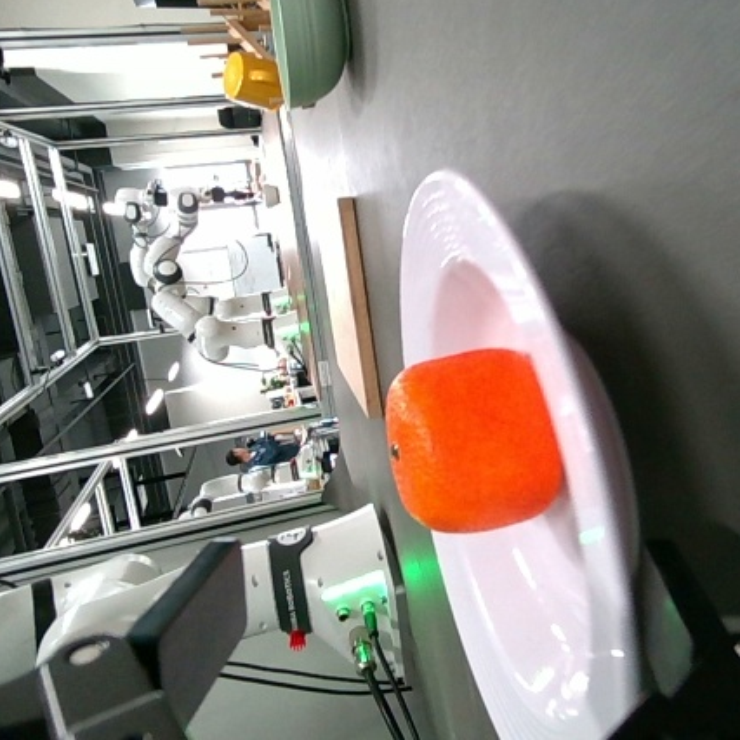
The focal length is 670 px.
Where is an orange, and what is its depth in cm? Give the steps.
Position in the image: (473, 438)
Opposite edges: (450, 355), (493, 528)
Apparent size = √((493 - 450)² + (528 - 355)²) = 178 px
Physical size ≈ 5.9 cm
Distance = focal length · physical size / apparent size = 670 · 5.9 / 178 = 22.2 cm
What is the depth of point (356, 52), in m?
0.538
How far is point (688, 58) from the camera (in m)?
0.146
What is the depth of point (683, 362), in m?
0.166
